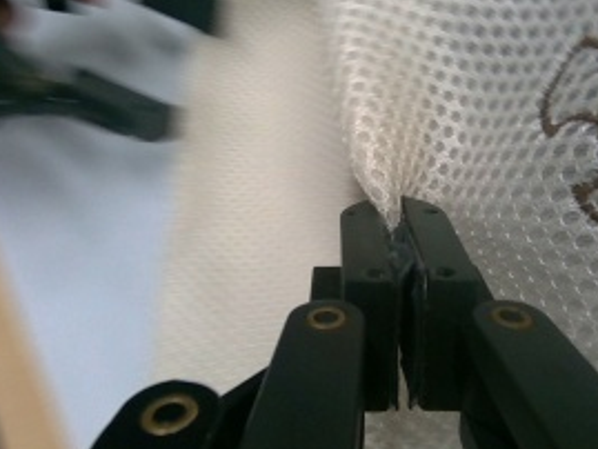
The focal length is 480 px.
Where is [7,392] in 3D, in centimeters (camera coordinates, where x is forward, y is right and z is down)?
(21.9, -12.3, 7.1)

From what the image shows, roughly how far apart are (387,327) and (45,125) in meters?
0.257

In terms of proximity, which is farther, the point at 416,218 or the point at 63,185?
the point at 63,185

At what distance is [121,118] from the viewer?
19.4cm

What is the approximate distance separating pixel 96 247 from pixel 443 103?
0.168m

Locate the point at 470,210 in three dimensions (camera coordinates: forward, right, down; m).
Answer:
(0.138, 0.051, -0.004)

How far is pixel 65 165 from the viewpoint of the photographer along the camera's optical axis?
0.258m

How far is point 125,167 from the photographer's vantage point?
0.788ft

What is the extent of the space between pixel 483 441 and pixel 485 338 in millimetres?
16

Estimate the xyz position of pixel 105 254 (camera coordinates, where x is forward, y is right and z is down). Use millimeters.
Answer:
(226, -86, 13)

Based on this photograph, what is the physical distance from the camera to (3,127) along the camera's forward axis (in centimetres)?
28.7

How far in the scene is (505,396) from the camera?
5.8 cm

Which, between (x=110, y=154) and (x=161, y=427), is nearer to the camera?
(x=161, y=427)

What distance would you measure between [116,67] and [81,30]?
0.161 feet

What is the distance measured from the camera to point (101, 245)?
0.229 m

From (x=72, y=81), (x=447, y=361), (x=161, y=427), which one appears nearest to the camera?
(x=161, y=427)

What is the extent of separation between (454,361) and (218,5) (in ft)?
0.568

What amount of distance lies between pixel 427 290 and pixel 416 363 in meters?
0.014

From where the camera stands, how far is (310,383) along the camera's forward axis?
0.194ft

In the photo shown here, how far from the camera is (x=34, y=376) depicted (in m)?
0.217

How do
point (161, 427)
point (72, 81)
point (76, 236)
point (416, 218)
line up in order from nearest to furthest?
1. point (161, 427)
2. point (416, 218)
3. point (72, 81)
4. point (76, 236)

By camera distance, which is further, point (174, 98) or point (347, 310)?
point (174, 98)

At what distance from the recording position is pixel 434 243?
88mm
